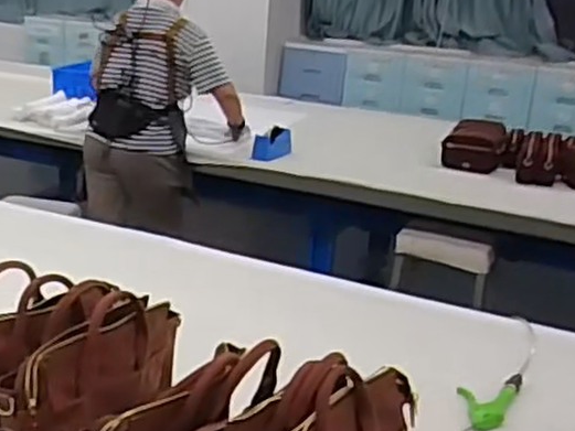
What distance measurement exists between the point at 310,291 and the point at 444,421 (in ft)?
1.656

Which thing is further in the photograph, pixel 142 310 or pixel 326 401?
pixel 142 310

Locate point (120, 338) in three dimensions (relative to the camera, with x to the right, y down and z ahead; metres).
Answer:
(-0.212, 0.158, 1.007)

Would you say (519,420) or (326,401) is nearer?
(326,401)

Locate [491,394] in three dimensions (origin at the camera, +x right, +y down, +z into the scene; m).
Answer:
(0.330, 0.291, 1.322)

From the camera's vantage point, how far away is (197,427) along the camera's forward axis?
0.874m

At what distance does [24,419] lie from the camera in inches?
35.16

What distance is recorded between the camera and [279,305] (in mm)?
1718

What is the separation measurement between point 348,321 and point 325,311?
0.197 ft

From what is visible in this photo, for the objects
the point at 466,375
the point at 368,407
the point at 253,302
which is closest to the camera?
the point at 368,407

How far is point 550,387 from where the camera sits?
4.315 feet

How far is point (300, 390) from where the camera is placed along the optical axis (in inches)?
34.04

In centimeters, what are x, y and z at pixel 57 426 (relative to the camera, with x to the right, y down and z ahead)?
(-27.3, 25.1, 93.0)

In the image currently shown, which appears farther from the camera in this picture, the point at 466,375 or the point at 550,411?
the point at 466,375

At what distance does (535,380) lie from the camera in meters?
1.354

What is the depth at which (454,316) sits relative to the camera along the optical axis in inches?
64.17

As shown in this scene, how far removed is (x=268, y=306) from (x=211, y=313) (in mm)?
129

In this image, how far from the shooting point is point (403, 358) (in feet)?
4.934

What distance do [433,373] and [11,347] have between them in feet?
2.474

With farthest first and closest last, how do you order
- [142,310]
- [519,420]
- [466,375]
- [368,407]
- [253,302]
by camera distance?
[253,302] → [466,375] → [519,420] → [142,310] → [368,407]

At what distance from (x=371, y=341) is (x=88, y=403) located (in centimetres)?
74.4

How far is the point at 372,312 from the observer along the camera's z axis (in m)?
1.644

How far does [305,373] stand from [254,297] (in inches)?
34.14
